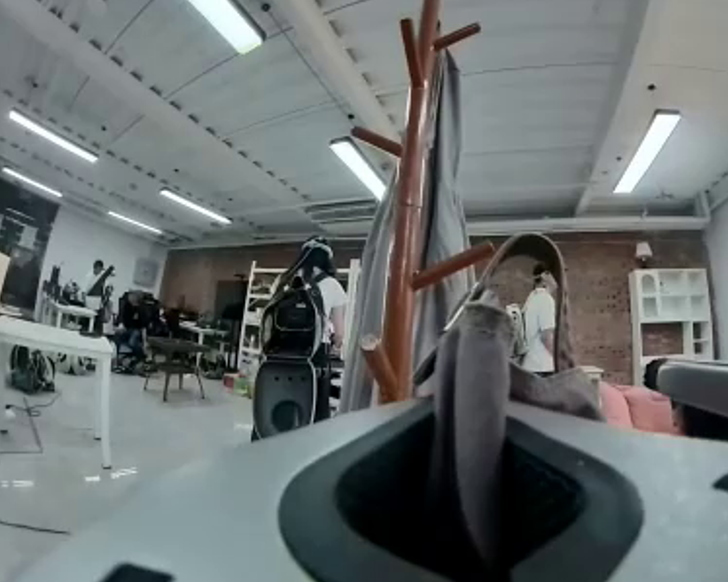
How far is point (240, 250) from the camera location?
5404 mm

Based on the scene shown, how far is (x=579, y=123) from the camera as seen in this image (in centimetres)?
180.9

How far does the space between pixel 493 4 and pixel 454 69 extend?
143.4cm

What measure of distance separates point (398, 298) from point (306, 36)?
1.993 meters

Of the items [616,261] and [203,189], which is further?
[203,189]

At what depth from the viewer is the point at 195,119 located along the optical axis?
2680 mm

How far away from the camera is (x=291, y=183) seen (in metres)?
3.906

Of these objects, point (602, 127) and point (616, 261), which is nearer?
point (602, 127)

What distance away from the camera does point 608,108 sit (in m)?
1.509

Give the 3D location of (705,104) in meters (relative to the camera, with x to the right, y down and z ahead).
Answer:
(2.596, -1.483, 1.010)

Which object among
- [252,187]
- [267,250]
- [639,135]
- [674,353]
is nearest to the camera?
[639,135]

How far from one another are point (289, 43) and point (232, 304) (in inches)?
166.92

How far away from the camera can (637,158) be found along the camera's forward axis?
153.3cm

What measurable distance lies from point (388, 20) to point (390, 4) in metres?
0.111

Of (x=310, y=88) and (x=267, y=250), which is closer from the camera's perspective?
(x=310, y=88)

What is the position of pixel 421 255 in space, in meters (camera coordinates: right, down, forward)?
(0.072, -0.044, 0.368)

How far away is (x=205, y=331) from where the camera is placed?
496.7cm

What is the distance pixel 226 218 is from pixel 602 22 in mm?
5107

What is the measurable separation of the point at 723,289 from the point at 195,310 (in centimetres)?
840.5

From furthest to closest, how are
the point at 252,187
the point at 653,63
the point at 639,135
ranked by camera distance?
1. the point at 252,187
2. the point at 639,135
3. the point at 653,63

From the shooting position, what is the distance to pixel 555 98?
5.393ft

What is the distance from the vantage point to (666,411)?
818 millimetres

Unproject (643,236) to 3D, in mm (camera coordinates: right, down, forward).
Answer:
(3599, -657, 2673)
